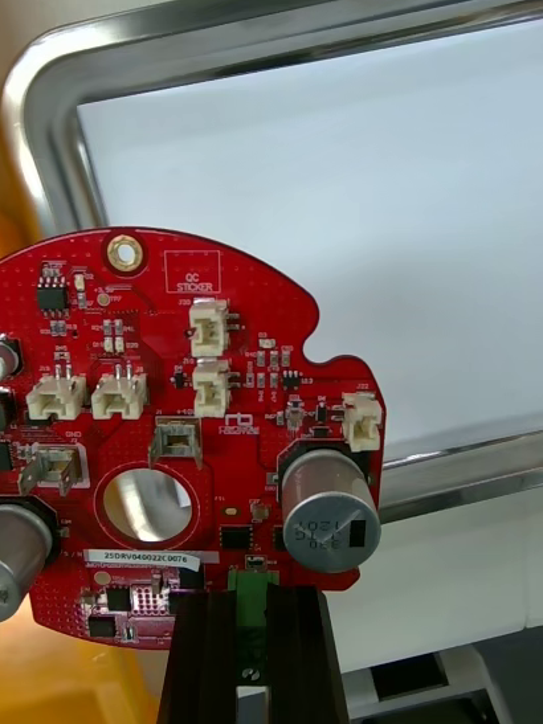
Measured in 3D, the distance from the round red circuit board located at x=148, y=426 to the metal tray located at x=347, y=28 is 0.211 metres.
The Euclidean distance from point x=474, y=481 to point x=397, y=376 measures 0.070 metres.
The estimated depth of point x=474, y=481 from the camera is 0.285 metres.
